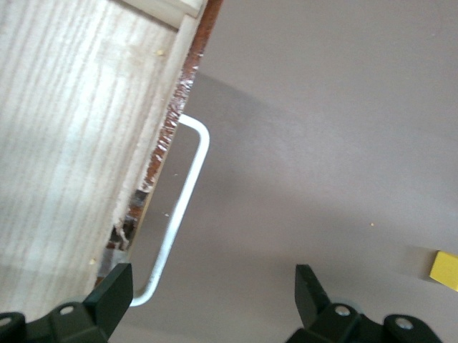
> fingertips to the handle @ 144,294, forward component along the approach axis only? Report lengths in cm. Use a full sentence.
Depth-wise, along the approach, the handle @ 144,294 lies in front of the fingers by 20.1 centimetres.
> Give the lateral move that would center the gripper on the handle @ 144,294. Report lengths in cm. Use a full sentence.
The lateral offset of the handle @ 144,294 from the gripper fingertips is 10.8 centimetres left.
